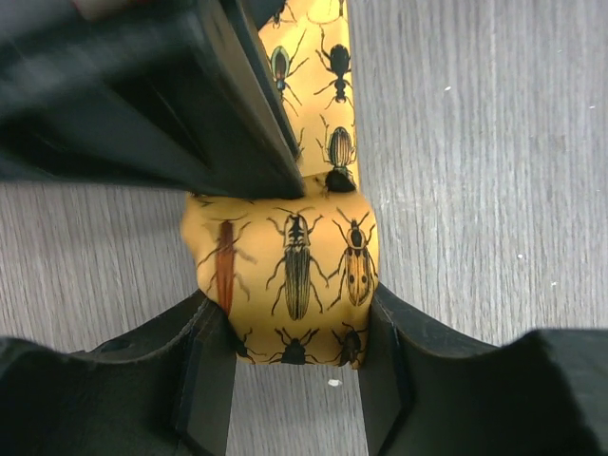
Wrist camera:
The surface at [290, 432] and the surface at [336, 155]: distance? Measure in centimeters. In the real scene, the surface at [290, 432] and the surface at [336, 155] are separated by 12.5 centimeters, point to point.
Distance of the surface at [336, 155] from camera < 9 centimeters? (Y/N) N
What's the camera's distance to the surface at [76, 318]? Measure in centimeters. The depth of the surface at [76, 318] is 16.6 centimeters.
